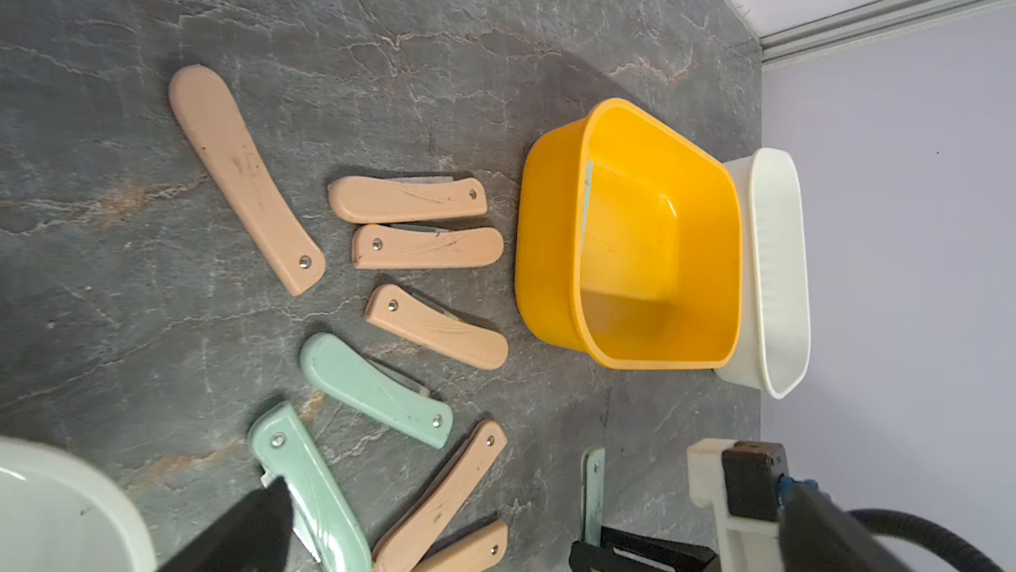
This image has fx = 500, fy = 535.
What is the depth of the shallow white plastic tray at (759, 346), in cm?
50.2
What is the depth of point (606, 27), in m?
0.44
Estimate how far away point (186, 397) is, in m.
0.21
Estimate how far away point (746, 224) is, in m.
0.49
